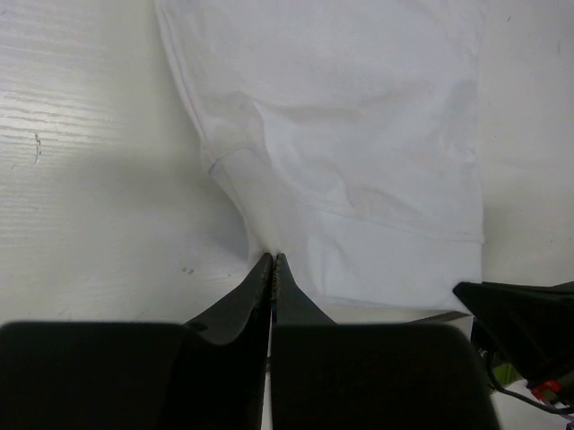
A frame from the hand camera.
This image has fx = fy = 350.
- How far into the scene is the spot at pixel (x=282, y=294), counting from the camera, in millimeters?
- 96 mm
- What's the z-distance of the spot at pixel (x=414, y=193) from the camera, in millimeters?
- 317 mm
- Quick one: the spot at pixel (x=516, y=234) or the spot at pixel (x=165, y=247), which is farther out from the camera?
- The spot at pixel (x=516, y=234)
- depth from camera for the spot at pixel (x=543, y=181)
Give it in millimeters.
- 478 mm
